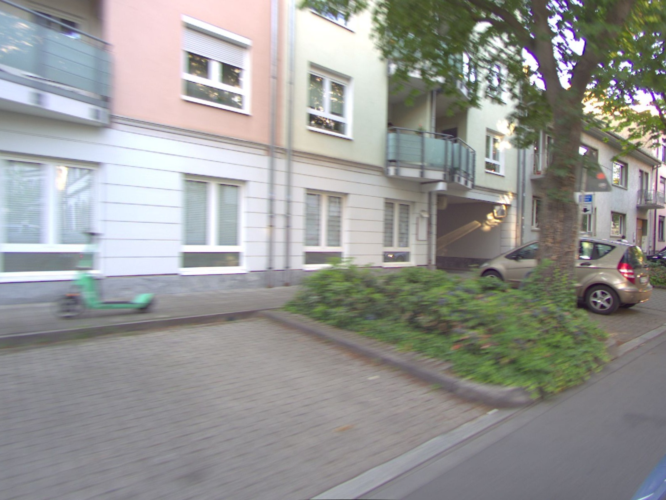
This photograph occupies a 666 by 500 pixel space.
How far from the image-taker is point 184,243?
8711 mm

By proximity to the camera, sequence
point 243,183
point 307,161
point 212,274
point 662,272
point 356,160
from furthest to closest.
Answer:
1. point 662,272
2. point 356,160
3. point 307,161
4. point 243,183
5. point 212,274

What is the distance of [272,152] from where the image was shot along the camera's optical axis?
951 centimetres

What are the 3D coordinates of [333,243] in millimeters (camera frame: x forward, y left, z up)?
(11201, -14, 177)

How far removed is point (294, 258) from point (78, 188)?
4614mm

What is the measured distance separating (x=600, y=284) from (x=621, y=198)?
69.7 ft

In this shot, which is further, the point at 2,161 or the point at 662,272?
the point at 662,272

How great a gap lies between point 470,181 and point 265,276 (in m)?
8.11

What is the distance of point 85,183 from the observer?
299 inches

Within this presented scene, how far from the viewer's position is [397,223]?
12.6 m

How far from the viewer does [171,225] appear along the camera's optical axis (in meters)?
8.31

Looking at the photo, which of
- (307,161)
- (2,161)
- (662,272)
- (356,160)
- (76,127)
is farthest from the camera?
(662,272)

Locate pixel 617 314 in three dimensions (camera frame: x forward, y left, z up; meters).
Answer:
(8.33, -5.91, -1.29)

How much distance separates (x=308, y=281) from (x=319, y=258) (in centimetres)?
408

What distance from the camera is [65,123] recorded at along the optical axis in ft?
23.6

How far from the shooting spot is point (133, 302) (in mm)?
6148

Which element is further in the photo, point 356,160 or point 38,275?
point 356,160

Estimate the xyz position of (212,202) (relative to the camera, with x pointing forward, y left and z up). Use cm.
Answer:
(902, 258, 98)

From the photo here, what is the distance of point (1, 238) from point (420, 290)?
21.9 feet

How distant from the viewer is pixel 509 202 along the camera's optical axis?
55.4 ft

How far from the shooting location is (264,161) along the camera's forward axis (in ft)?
31.4

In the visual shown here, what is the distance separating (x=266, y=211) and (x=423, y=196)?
5716mm

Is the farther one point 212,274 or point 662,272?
point 662,272
